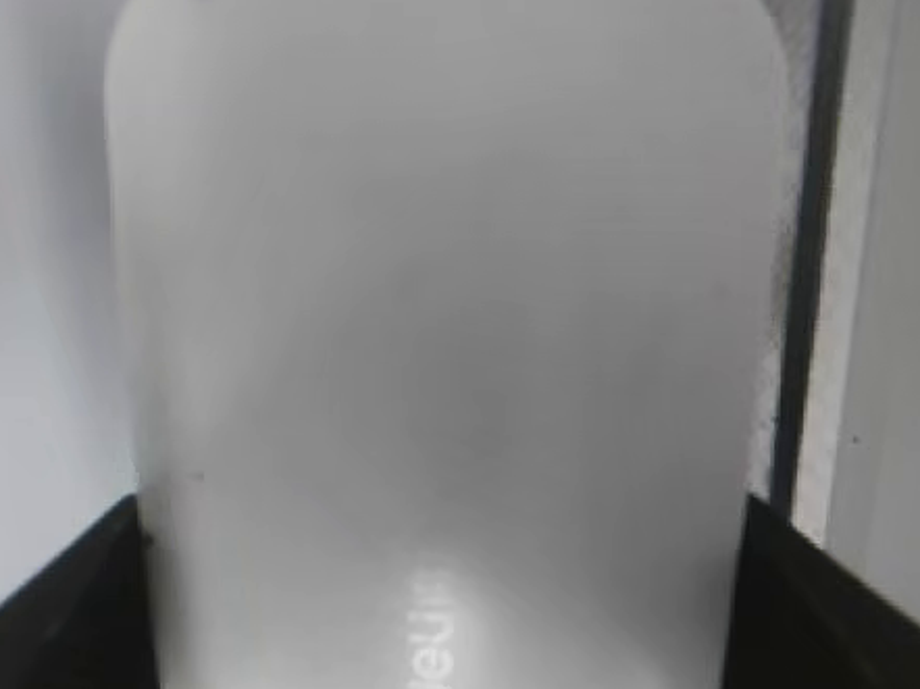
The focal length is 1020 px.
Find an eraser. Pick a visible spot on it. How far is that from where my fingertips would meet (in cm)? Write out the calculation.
Where the fingertips would meet: pixel (432, 559), depth ≈ 12.1 cm
Eraser: pixel (448, 363), depth ≈ 9.5 cm
Ahead = object depth - fingertip depth = 9.5 - 12.1 = -2.6 cm
Right of the fingertips ≈ 0.2 cm
Down from the fingertips ≈ -2.4 cm
Distance = √(ahead² + right² + down²) = √((-2.6)² + 0.2² + (-2.4)²) = 3.5 cm
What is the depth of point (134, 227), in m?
0.093
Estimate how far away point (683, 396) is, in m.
0.096
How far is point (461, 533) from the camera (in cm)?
10.0
